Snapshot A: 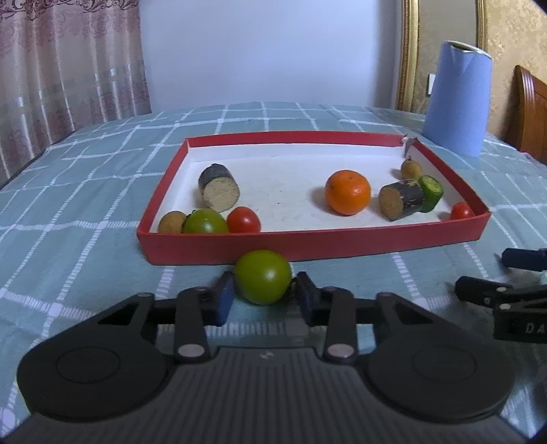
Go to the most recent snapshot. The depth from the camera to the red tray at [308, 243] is 17.0cm.
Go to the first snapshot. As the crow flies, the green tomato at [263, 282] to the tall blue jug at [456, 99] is 49.7cm.
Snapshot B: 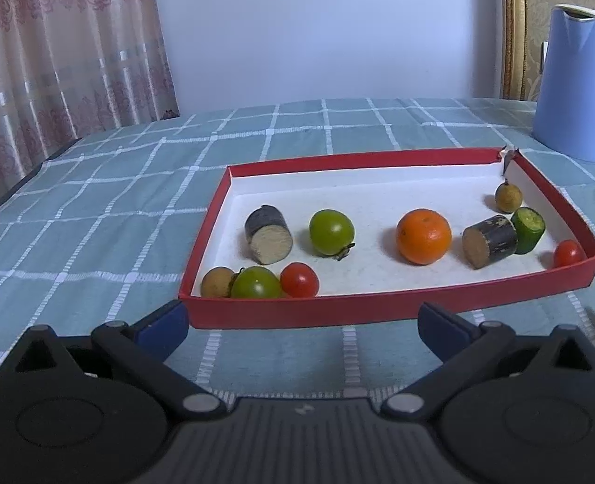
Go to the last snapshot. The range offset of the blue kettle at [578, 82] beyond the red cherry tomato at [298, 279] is 10.6cm.
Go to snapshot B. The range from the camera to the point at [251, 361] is 20.4cm.
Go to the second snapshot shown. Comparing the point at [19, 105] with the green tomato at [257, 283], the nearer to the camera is the green tomato at [257, 283].
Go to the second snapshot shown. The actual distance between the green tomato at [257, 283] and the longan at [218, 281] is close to 3.1cm.
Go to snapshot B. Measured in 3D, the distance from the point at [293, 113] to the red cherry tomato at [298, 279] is 43.6cm.
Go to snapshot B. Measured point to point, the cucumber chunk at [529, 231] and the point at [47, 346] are 30.0cm apart.
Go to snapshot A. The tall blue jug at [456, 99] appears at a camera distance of 34.8cm.
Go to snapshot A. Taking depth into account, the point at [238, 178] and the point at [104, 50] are 114.2cm apart.
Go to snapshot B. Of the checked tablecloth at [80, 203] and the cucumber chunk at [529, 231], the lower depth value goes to the cucumber chunk.
